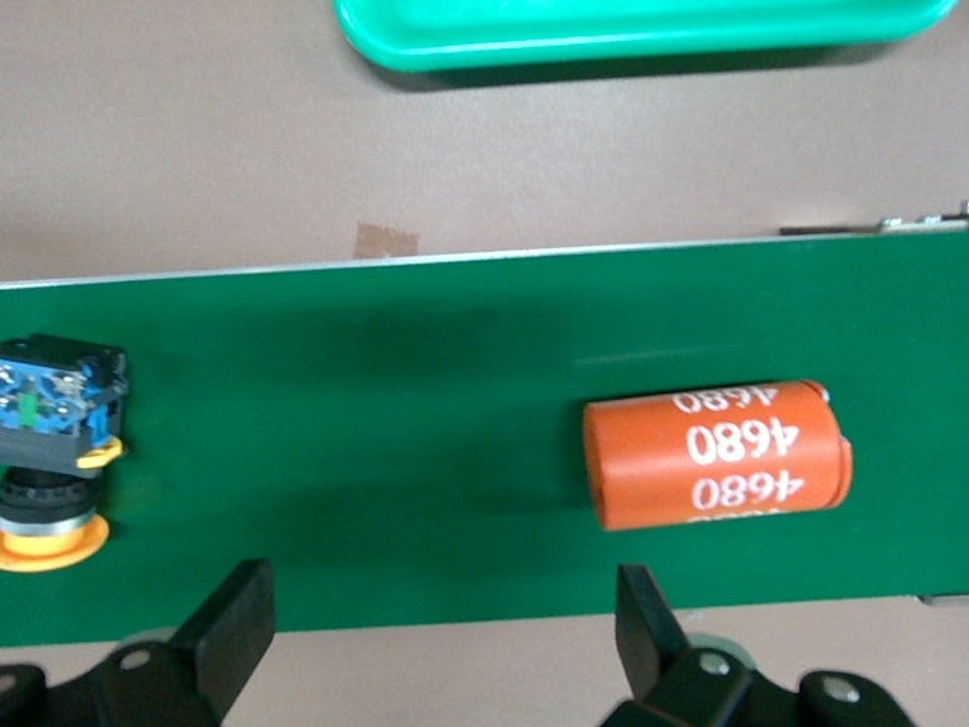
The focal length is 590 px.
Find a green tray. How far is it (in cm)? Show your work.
Location: (401, 34)
Opposite edges: (347, 35), (909, 35)
Size in pixels = 909 - 347 = 562 px
Real size ≈ 22.6 cm
Depth = focal length * real size / size in pixels = 590 * 22.6 / 562 = 23.7 cm
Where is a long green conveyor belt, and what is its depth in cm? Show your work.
Location: (365, 427)
Opposite edges: (474, 261), (494, 618)
Size in pixels = sqrt((494 - 474)^2 + (618 - 261)^2) = 358 px
Real size ≈ 14.4 cm
Depth = focal length * real size / size in pixels = 590 * 14.4 / 358 = 23.7 cm
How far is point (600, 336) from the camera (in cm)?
21.6
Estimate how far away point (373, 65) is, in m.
0.257
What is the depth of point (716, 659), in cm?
10.4
